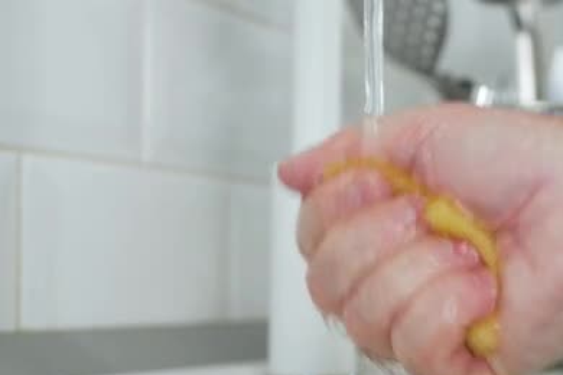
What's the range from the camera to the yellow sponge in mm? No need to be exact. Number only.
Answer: 743
